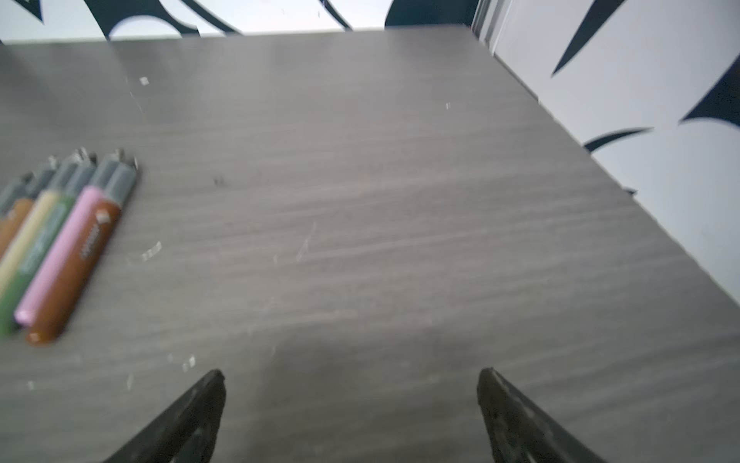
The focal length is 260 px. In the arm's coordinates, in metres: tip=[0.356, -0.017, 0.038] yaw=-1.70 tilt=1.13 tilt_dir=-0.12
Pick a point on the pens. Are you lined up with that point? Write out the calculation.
Pens: pixel (68, 248)
Where the gripper would land if lowered vertically: (353, 395)
Gap right in the picture ≈ -0.159 m
Gap up in the picture ≈ 0.066 m
Picture right, in the arm's axes = (cos(yaw), sin(yaw)) = (cos(-1.70), sin(-1.70)) = (-0.129, -0.992)
Picture up, in the arm's axes = (-sin(yaw), cos(yaw)) = (0.992, -0.129)
Move = gap right * picture right + gap up * picture up = -0.159 * (-0.129, -0.992) + 0.066 * (0.992, -0.129) = (0.086, 0.149) m
Target = tip + move = (0.356, -0.017) + (0.086, 0.149) = (0.442, 0.132) m
Distance to move = sqrt(0.086^2 + 0.149^2) = 0.172 m
Lined up (within 0.02 m)? 0.172 >= 0.02, so no
